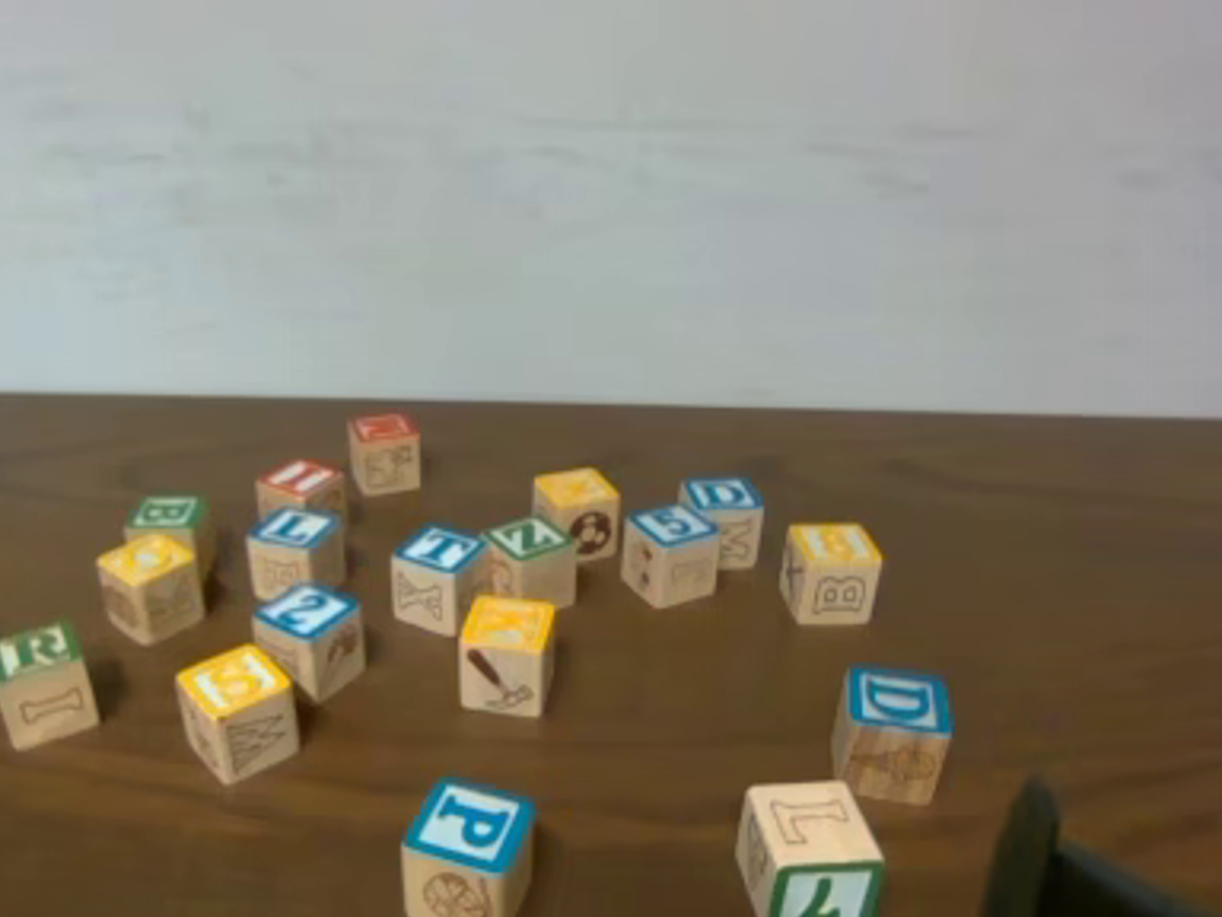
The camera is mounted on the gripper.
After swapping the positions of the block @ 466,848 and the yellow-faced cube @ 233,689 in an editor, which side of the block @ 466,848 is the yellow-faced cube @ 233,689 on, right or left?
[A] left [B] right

B

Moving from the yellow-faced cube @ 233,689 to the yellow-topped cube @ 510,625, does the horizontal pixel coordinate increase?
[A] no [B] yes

B

